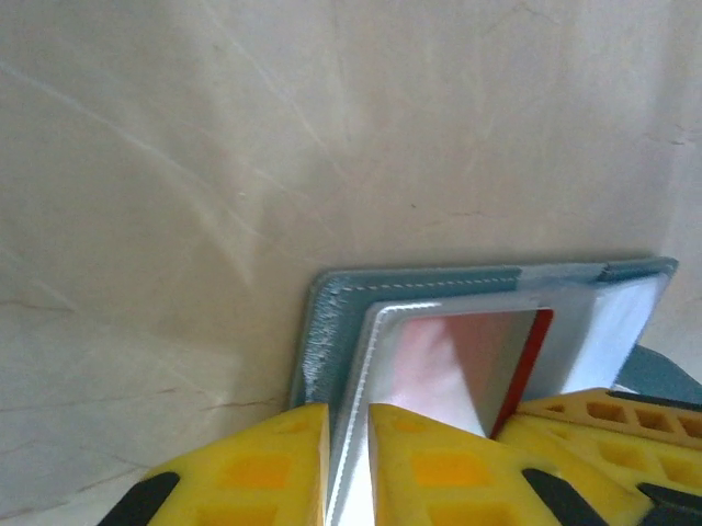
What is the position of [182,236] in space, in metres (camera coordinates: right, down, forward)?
(-0.025, -0.004, 0.066)

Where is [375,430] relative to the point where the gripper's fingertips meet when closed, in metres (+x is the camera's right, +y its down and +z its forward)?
(0.005, -0.006, -0.016)

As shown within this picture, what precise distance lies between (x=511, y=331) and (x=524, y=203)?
0.034 metres

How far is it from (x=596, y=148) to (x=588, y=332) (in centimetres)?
5.8

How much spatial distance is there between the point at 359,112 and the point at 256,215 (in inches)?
0.97

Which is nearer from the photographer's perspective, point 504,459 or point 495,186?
point 504,459

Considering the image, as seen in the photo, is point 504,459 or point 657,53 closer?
point 504,459

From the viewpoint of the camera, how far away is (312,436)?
0.074 m

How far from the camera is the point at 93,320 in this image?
0.211 ft

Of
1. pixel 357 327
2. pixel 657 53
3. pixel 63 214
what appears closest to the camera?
pixel 63 214

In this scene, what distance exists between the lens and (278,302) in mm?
81

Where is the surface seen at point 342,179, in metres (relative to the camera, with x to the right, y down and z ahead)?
(0.000, -0.015, 0.077)

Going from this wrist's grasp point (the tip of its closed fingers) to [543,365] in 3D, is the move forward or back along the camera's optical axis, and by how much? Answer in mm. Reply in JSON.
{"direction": "forward", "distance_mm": 38}

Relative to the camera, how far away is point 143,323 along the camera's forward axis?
0.069 meters

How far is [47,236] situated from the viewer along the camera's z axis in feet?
0.186

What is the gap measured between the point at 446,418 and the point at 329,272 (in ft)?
0.197

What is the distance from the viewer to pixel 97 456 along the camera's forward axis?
75 millimetres

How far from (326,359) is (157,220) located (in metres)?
0.043

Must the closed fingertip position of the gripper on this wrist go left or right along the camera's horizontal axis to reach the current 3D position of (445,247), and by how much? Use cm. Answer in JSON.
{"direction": "right", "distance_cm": 2.2}

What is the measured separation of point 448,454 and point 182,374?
0.048 metres

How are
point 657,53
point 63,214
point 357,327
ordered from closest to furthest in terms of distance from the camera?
point 63,214 → point 357,327 → point 657,53

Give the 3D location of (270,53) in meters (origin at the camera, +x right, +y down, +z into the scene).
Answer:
(-0.011, -0.030, 0.061)

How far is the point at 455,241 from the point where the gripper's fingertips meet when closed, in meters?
0.048

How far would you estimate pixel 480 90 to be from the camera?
0.278ft

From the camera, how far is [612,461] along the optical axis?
0.367 ft

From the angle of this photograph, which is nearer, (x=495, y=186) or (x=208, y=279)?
(x=208, y=279)

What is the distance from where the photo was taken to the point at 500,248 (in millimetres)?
110
